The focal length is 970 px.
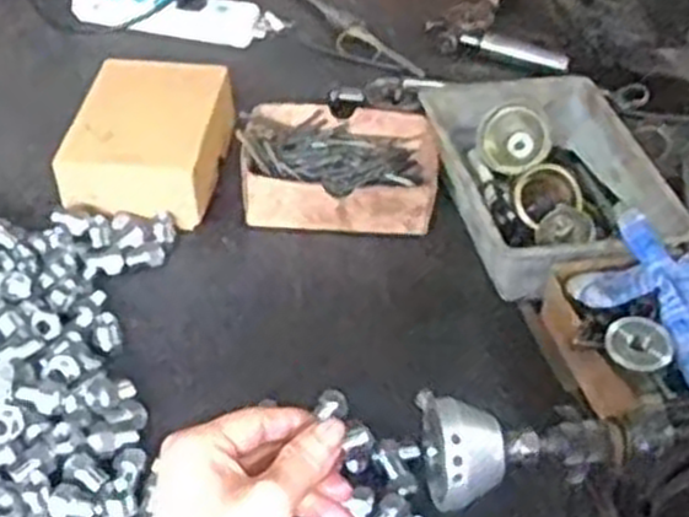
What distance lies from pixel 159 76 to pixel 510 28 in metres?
0.469

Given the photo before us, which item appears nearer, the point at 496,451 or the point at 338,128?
the point at 496,451

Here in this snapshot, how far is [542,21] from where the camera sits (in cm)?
116.8

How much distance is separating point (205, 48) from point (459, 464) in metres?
0.767

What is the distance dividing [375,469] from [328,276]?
211 mm

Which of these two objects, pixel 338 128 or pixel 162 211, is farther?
pixel 338 128

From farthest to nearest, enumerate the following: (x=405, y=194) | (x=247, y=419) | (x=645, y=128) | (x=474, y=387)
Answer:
(x=645, y=128) > (x=405, y=194) > (x=474, y=387) > (x=247, y=419)

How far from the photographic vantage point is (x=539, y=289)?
784mm

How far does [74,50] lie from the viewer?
1027 millimetres

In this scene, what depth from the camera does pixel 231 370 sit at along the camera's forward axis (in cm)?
72.8

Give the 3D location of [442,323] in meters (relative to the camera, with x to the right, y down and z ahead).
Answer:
(0.080, 0.053, 0.788)

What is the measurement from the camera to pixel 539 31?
45.50 inches

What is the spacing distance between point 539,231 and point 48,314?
39.0 cm

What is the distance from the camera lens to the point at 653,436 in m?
0.476

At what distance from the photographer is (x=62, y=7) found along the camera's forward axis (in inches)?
43.16

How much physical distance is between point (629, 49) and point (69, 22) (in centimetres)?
63.7

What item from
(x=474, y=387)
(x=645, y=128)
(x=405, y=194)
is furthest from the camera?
(x=645, y=128)

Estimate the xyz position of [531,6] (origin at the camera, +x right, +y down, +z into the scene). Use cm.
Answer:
(22.7, -30.6, 118.4)

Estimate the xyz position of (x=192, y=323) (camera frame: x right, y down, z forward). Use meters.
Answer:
(-0.119, 0.051, 0.762)

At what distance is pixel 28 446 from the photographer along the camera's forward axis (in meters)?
0.638

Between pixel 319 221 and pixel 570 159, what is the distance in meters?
0.274

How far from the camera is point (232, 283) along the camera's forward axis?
80.8 cm

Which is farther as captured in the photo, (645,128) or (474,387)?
(645,128)
